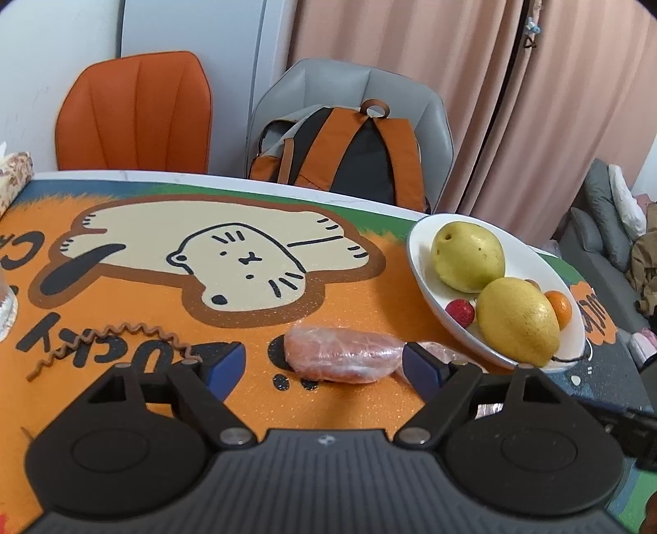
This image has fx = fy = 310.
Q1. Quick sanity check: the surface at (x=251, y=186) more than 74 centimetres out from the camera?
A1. no

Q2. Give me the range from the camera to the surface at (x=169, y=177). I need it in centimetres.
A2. approximately 34.8 centimetres

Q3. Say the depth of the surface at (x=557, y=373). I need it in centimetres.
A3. approximately 22.0 centimetres

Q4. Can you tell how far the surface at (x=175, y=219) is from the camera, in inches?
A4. approximately 11.2 inches

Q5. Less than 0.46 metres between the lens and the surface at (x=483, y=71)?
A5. no

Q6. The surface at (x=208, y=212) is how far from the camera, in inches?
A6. approximately 11.8 inches

